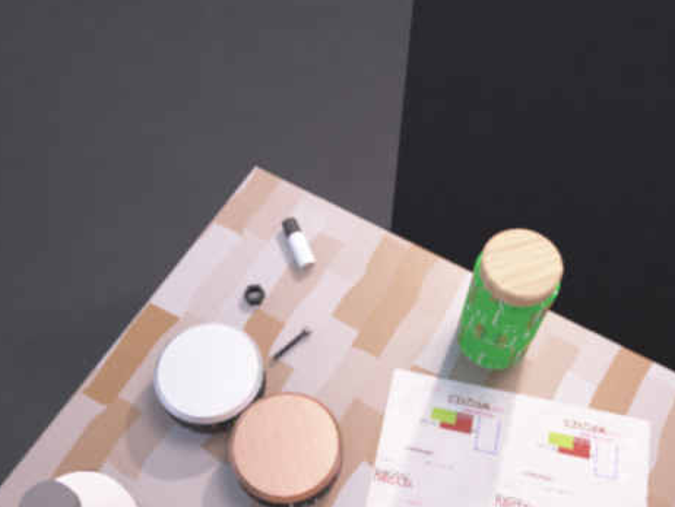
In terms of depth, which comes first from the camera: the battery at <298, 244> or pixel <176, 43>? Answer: Between pixel <176, 43> and the battery at <298, 244>, the nearer to the camera turns out to be the battery at <298, 244>.
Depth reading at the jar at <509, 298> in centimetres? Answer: The jar at <509, 298> lies at roughly 53.8 centimetres from the camera.
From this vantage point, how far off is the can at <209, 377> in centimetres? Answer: The photo places the can at <209, 377> at a depth of 60.3 centimetres.
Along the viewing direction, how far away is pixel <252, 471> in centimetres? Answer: The camera sees pixel <252, 471> at a depth of 56.6 centimetres.
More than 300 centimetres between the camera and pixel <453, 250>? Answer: No
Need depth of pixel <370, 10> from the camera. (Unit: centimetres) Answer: The camera is separated from pixel <370, 10> by 173.3 centimetres.
